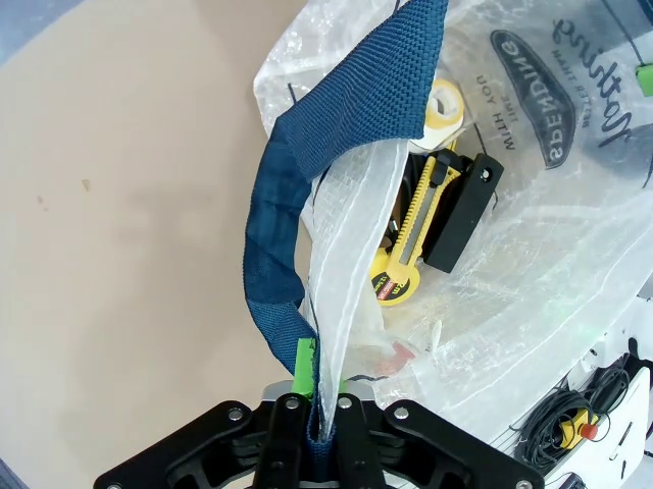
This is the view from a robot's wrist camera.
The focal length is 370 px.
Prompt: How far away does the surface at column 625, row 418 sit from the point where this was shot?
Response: 72.7 cm

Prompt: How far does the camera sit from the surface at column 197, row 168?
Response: 34.9 cm

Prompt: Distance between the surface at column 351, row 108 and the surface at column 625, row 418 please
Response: 112.4 cm

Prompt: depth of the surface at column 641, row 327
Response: 50.6 cm

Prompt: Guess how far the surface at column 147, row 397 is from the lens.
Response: 36.9 cm

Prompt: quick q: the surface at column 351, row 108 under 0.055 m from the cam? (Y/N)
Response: N

